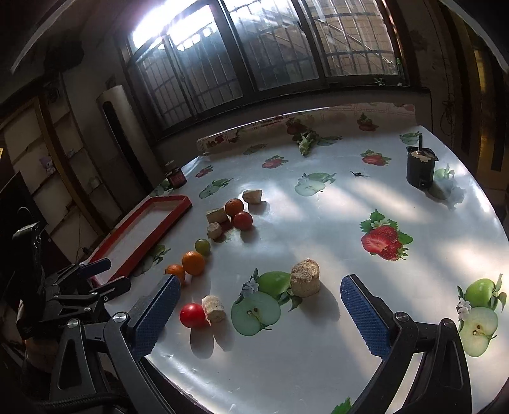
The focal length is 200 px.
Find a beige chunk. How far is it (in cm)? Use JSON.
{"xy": [304, 279], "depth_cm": 19.6}
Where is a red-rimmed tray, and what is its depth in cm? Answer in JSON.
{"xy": [145, 226], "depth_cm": 47.6}
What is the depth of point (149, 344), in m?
0.065
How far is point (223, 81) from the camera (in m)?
1.497
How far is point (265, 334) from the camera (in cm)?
18.4
